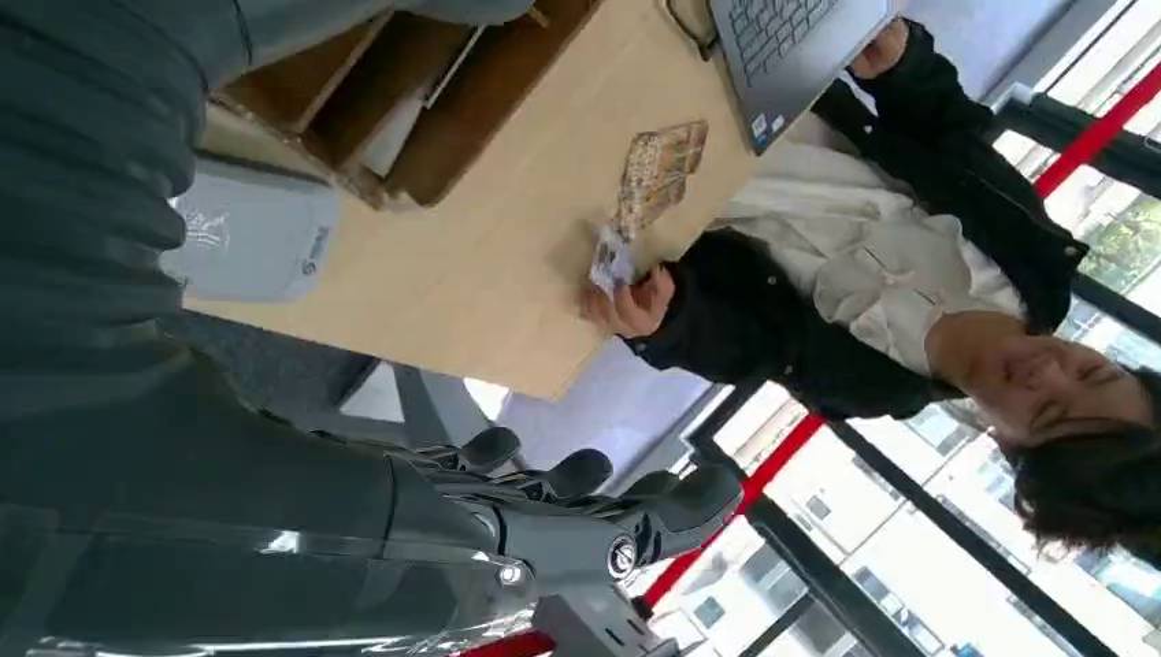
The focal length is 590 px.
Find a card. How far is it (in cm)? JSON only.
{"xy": [611, 273], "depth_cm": 60.7}
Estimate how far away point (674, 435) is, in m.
3.629
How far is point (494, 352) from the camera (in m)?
0.614
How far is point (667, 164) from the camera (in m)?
0.582
